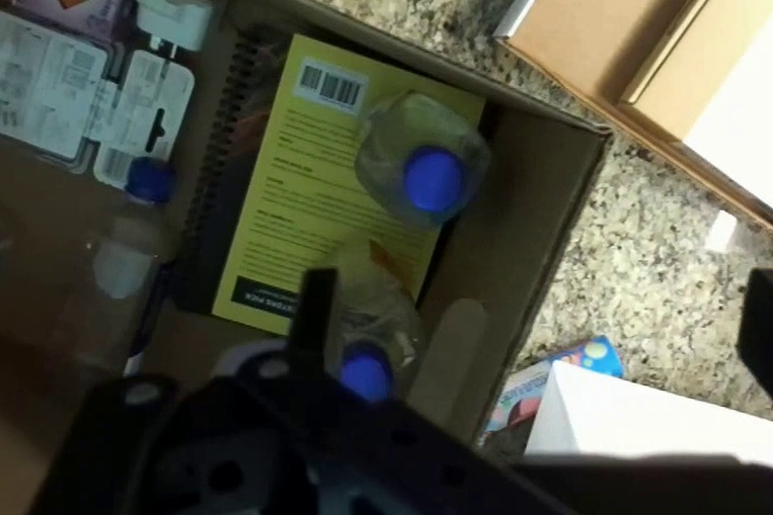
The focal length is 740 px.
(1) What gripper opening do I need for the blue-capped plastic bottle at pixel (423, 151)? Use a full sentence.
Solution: A gripper closing on the blue-capped plastic bottle at pixel (423, 151) needs an opening of about 0.064 m.
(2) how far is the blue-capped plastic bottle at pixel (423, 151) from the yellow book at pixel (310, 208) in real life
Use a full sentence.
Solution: The yellow book at pixel (310, 208) and the blue-capped plastic bottle at pixel (423, 151) sit about 0.197 m from each other.
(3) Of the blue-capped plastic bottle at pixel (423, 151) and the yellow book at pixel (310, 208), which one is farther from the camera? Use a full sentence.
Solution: Of the pair the yellow book at pixel (310, 208) and the blue-capped plastic bottle at pixel (423, 151), the one farther out is the yellow book.
